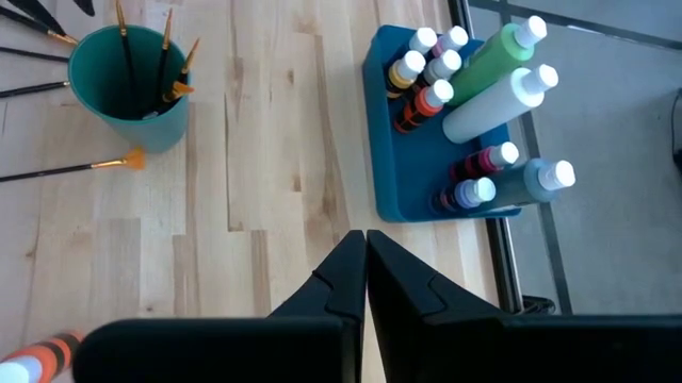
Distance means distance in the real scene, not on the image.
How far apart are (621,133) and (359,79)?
2226 mm

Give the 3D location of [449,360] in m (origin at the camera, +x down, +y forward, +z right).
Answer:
(0.023, 0.047, 0.015)

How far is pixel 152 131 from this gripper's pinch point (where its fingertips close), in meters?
0.264

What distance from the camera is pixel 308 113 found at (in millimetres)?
452

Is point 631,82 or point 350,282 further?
point 631,82

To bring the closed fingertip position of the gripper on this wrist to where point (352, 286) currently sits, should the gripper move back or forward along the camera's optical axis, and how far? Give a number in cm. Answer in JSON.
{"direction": "back", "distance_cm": 4.0}

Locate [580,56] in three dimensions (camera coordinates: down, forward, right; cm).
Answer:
(-78.1, 202.7, 142.3)

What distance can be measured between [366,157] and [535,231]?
1503 mm

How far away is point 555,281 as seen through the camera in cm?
162.4

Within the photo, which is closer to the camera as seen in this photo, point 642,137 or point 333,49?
point 333,49

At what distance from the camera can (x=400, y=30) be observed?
0.442 metres

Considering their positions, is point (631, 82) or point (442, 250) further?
point (631, 82)

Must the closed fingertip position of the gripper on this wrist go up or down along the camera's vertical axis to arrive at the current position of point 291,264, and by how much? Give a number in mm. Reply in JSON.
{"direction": "down", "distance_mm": 69}

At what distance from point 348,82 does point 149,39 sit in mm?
259

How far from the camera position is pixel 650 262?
6.098ft

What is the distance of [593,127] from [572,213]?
0.561 meters

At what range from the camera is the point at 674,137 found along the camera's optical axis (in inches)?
84.50

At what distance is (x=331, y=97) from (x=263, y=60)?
10.0 centimetres

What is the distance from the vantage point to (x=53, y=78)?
36.3 centimetres

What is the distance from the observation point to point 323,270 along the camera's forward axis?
0.076 meters

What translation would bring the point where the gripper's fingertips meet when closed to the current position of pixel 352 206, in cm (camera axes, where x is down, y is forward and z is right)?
(0.4, 33.5, 0.6)

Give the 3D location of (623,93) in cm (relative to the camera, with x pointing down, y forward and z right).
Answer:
(-58.5, 209.0, 173.4)

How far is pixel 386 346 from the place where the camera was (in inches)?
3.16

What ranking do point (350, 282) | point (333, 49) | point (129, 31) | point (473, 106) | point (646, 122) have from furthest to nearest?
point (646, 122) > point (333, 49) > point (473, 106) > point (129, 31) > point (350, 282)

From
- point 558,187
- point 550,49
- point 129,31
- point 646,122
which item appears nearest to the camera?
point 129,31

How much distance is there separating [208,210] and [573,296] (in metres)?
1.851

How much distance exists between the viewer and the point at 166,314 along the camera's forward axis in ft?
1.155
